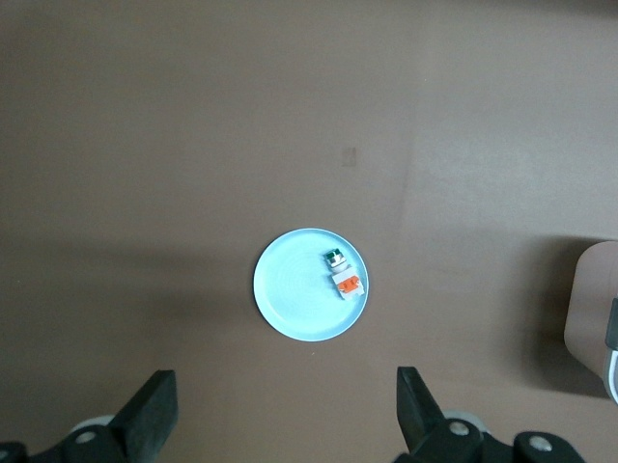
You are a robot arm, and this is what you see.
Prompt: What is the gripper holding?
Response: Nothing

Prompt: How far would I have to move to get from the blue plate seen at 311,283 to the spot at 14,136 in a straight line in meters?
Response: 0.550

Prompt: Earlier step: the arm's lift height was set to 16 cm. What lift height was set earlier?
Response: The lift height was set to 16 cm.

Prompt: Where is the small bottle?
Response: The small bottle is on the light blue plate.

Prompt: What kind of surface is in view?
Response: A plain brownish-grey surface

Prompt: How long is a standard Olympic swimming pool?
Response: A standard Olympic swimming pool is 50 metres long.

